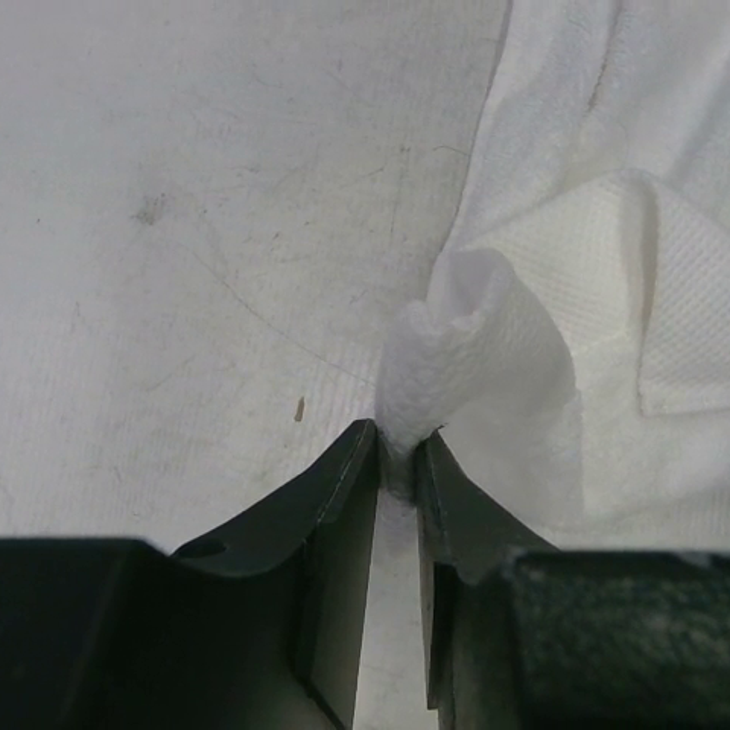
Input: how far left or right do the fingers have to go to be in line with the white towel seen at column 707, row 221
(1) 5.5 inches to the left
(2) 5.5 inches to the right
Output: (2)
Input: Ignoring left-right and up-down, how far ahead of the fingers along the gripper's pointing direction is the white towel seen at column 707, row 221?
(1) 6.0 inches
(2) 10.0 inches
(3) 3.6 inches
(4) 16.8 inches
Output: (1)
